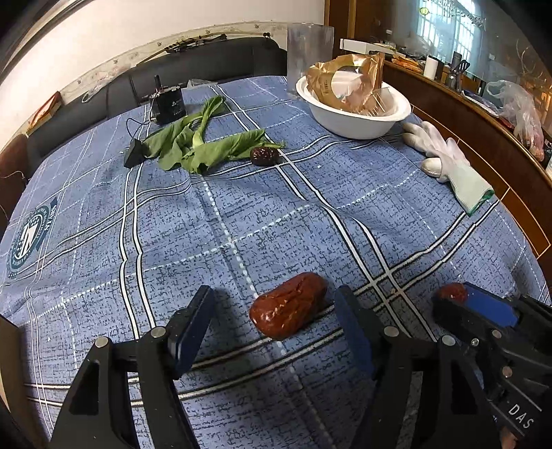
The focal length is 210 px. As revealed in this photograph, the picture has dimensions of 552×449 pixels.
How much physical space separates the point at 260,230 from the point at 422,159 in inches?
9.01

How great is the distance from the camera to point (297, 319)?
3.93 inches

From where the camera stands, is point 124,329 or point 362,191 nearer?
point 124,329

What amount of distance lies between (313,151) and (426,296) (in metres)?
0.170

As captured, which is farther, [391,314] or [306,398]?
[391,314]

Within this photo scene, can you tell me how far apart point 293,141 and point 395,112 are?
13.1 centimetres

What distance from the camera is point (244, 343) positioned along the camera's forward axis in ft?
0.342

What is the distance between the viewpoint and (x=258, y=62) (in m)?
0.842

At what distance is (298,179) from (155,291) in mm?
145

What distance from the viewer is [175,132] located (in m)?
0.228

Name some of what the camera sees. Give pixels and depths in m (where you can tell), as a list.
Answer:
- white bowl (355,119): 0.186 m
- green leaves (200,145)
- white glove (449,164): 0.171 m
- red date (289,305): 0.101 m
- clear cup (310,52)

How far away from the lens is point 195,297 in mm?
99

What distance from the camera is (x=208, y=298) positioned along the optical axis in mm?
104

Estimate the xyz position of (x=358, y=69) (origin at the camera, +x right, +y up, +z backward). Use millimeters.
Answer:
(100, 195, -183)

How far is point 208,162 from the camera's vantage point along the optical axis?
18.4 centimetres

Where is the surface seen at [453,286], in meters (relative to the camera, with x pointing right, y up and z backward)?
(0.117, -0.035, -0.099)

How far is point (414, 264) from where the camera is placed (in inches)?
4.92

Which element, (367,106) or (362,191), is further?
(367,106)
